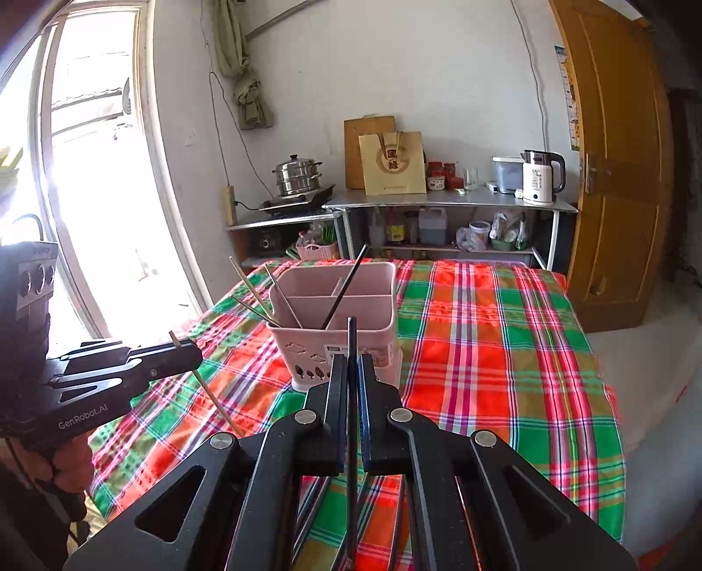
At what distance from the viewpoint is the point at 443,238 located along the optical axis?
4.721ft

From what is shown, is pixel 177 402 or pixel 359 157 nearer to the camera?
pixel 177 402

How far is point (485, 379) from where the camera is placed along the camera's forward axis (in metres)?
0.31

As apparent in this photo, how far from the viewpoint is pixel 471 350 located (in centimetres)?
35.8

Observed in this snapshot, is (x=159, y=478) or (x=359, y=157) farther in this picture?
(x=359, y=157)

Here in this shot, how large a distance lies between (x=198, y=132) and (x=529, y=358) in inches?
66.62

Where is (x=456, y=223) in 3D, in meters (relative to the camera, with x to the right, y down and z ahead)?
(0.628, -0.417, 1.453)

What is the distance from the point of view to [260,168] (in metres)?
1.63

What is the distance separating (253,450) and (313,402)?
2.9 cm

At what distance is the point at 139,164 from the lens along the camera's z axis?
3.326ft

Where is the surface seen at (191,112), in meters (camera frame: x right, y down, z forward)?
(-0.867, -1.005, 1.048)

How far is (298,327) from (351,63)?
165.2 centimetres

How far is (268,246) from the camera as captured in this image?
1588mm

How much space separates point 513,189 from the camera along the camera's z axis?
3.599 ft

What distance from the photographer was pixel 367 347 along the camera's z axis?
0.28m

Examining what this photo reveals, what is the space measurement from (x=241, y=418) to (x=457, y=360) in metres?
0.31

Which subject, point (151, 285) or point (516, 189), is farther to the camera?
point (151, 285)

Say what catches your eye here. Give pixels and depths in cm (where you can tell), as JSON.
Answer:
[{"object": "pink compartment basket", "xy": [303, 347], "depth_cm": 30.8}, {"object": "window", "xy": [97, 185]}, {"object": "black chopstick", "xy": [352, 338]}, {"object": "pale wooden chopstick", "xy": [215, 400]}]
